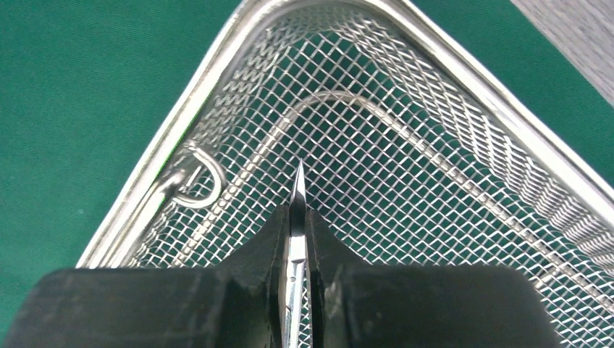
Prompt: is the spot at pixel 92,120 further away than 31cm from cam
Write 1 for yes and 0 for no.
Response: 0

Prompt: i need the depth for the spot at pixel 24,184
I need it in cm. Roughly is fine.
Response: 16cm.

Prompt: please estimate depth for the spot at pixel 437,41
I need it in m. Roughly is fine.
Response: 0.07m.

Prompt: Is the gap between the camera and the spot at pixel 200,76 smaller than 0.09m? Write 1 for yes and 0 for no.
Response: 1

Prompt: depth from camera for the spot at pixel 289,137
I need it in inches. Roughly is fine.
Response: 6in.

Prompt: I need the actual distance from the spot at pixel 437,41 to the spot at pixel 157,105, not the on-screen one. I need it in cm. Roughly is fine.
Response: 12cm.

